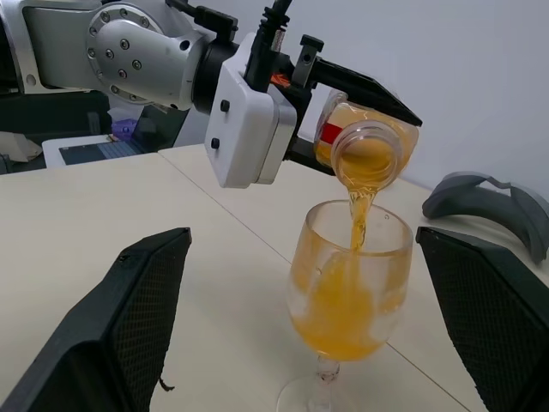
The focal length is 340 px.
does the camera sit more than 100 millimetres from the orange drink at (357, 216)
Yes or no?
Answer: Yes.
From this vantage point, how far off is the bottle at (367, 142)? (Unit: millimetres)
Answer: It's 177 millimetres away.
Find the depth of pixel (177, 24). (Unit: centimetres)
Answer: 19.4 centimetres or so.
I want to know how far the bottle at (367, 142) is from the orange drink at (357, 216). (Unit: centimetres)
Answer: It comes to 4.8 centimetres.
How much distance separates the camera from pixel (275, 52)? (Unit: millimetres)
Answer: I'd say 146 millimetres.
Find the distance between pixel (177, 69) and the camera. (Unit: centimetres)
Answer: The depth is 18.9 centimetres.
